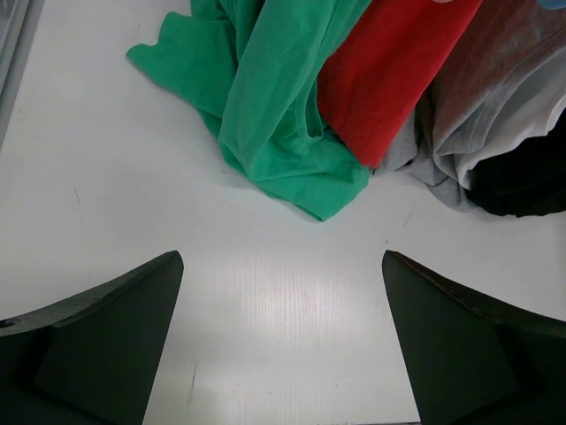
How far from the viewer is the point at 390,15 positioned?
217mm

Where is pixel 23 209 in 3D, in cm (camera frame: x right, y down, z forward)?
(-25.6, -0.8, 33.5)

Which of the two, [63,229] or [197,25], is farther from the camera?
[197,25]

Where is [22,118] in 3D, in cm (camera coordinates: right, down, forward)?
(-27.0, -10.3, 35.3)

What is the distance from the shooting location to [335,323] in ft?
1.26

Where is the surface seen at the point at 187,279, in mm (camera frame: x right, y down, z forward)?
(-101, 63, 357)

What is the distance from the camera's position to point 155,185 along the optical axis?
0.37 metres

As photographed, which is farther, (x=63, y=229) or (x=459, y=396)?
(x=63, y=229)

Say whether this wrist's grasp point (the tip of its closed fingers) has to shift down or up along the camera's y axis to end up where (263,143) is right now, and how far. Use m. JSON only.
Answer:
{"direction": "up", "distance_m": 0.082}

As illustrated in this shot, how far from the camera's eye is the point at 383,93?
0.27 meters

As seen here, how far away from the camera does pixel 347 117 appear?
33.1cm

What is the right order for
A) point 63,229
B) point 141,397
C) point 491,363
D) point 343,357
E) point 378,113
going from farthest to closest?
point 343,357 > point 63,229 > point 378,113 > point 141,397 > point 491,363

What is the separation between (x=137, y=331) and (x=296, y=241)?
29.5 centimetres

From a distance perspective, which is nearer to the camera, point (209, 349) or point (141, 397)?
point (141, 397)

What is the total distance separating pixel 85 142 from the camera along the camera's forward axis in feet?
1.19

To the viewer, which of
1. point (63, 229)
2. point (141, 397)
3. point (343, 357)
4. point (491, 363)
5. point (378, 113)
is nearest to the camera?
point (491, 363)

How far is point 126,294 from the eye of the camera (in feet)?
0.32

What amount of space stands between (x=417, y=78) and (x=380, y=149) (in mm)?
107

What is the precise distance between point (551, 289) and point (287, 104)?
45.6 centimetres

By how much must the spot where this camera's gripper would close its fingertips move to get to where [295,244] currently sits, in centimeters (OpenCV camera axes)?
(1.4, 1.3, 24.4)

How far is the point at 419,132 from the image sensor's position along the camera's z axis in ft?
1.34

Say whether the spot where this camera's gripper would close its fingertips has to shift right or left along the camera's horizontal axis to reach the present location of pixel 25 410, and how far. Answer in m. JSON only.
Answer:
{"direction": "left", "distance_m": 0.047}

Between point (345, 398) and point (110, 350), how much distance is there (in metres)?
0.34

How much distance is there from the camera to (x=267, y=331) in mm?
365

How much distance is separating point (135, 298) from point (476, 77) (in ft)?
1.05

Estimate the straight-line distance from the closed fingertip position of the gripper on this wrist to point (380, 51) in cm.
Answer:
18.0

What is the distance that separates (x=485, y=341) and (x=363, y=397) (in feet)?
1.14
